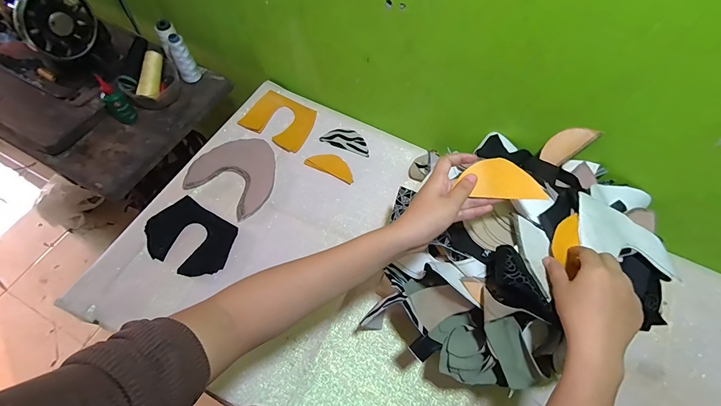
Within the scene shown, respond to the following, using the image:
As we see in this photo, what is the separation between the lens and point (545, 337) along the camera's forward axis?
0.438 meters

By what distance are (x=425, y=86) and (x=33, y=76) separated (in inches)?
35.38

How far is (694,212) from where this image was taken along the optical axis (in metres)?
0.576

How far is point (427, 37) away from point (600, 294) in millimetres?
449

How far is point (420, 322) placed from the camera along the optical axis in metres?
0.477

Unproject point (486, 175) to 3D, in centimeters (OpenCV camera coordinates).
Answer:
(14.7, -3.3, 40.5)

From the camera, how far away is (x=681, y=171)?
0.535 meters

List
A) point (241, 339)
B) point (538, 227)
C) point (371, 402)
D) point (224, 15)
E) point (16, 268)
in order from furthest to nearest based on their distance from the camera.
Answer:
point (16, 268) → point (224, 15) → point (371, 402) → point (538, 227) → point (241, 339)

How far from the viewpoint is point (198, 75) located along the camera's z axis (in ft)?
2.824

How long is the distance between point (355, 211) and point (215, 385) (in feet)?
1.244

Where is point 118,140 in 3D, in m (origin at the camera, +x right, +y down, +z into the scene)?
(-0.534, -0.137, 0.767)

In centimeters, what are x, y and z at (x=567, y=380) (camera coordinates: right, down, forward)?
(19.3, 16.6, 32.4)

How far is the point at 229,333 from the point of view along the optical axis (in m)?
0.318

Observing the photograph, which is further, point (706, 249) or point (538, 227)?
point (706, 249)

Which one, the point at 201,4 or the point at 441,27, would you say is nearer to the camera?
the point at 441,27

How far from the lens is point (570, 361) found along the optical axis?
1.073 feet

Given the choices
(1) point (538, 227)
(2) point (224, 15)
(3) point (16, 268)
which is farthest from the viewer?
(3) point (16, 268)

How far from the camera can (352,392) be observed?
21.75 inches

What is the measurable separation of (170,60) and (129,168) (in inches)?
11.18

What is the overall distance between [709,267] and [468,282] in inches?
21.96

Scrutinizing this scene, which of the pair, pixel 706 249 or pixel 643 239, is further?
pixel 706 249

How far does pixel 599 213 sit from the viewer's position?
0.460 meters

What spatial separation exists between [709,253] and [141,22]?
1.333 meters
